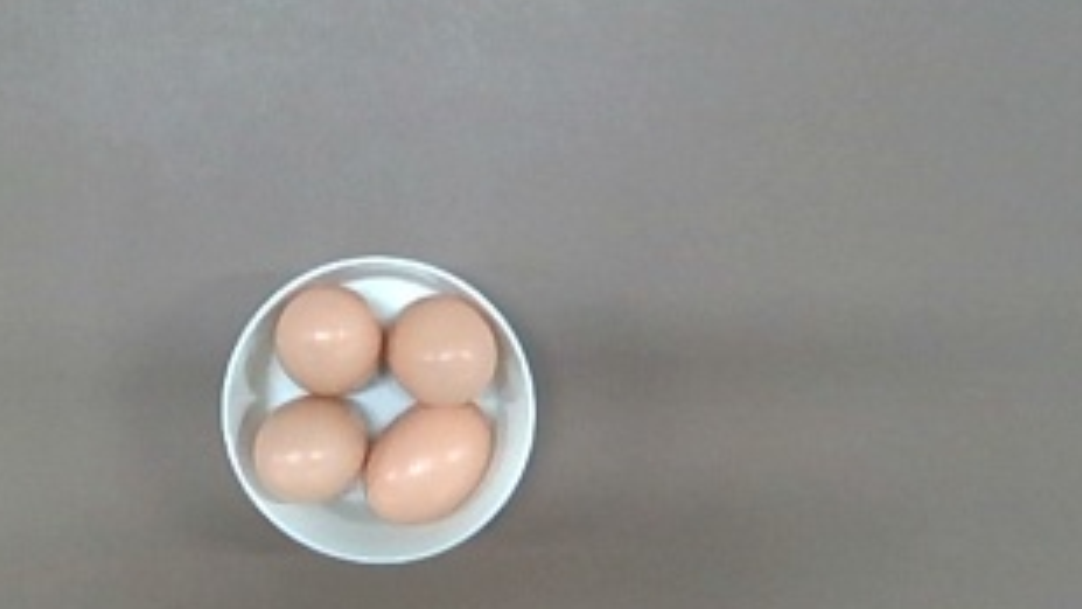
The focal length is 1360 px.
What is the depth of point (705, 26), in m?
0.539
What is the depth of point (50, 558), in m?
0.576
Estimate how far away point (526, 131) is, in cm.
54.7
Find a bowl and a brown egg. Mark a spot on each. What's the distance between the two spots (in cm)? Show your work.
Bowl: at (341, 526), depth ~ 52.7 cm
Brown egg: at (425, 463), depth ~ 51.6 cm
Difference in the image plane ~ 4.1 cm
Depth difference = 52.7 - 51.6 = 1.1 cm
Distance = sqrt(difference in the image plane**2 + depth difference**2) = sqrt(4.1**2 + 1.1**2) = 4.2 cm
